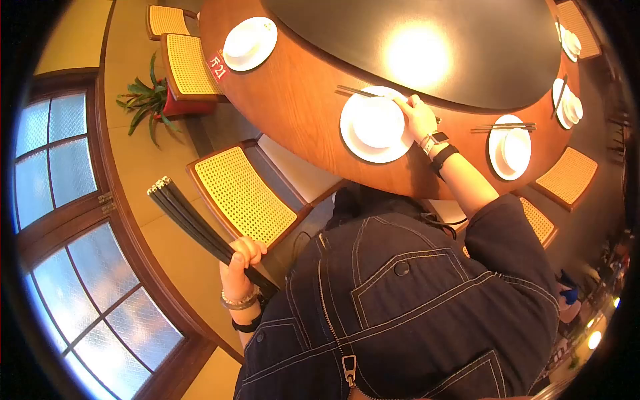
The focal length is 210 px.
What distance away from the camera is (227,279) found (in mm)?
244

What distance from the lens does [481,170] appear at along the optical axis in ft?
1.464

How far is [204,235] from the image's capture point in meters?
0.205

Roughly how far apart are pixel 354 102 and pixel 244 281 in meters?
0.431

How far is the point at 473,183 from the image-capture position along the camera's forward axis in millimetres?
302

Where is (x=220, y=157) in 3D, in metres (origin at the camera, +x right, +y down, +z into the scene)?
(-0.384, -0.106, 0.669)

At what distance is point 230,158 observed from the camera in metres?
0.708

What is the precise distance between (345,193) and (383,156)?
82.8 cm

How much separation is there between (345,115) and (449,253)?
39.1 centimetres

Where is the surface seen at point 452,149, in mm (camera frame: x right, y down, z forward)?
(255, -76, 355)

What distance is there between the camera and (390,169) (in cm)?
51.0

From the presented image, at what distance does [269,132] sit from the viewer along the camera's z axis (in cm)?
54.9

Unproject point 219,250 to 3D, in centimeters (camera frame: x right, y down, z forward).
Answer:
(-13.6, 8.0, 22.5)

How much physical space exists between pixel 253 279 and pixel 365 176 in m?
0.366

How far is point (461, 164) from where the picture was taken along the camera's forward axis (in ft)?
1.062

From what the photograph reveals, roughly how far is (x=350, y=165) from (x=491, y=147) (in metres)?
0.409

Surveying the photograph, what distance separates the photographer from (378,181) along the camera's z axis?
0.521 m
